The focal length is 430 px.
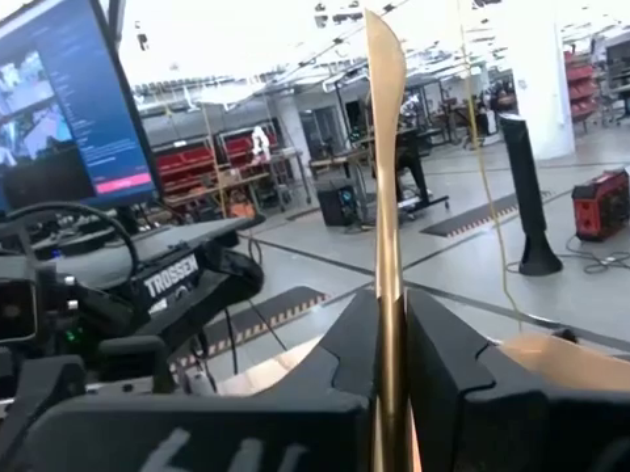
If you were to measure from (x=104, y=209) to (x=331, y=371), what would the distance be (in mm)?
1006

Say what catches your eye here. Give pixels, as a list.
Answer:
- thin bronze-gold utensil [382,197]

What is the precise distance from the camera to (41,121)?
3.160 ft

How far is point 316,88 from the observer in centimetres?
584.2

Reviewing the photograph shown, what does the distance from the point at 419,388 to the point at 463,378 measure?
2.6 centimetres

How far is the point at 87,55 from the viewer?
0.851 metres

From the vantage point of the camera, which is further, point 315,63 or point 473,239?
point 315,63

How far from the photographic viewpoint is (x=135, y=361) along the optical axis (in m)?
0.299

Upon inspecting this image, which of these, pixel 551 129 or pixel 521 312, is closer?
pixel 521 312

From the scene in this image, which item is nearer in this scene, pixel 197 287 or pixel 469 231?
pixel 197 287

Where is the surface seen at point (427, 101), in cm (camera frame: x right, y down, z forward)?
(150.3, -179.0, 559.0)

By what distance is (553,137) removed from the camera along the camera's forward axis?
4.770 metres

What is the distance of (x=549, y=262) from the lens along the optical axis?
8.756ft

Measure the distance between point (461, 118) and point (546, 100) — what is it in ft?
3.822

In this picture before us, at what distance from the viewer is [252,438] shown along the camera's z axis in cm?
3.7

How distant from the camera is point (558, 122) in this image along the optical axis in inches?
185.23

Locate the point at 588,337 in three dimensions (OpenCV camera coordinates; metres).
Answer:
(1.296, 0.482, 1.912)

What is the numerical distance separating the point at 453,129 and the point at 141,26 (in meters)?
4.081
